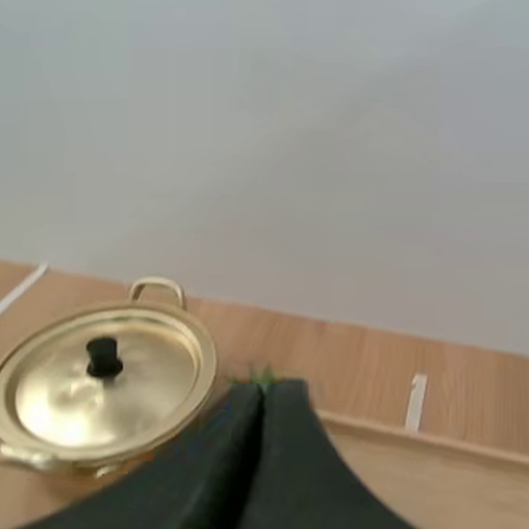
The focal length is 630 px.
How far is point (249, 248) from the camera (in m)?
0.647
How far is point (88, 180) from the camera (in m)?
0.653
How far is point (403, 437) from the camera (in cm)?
50.6
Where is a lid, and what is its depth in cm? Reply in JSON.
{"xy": [105, 382], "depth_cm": 47.1}
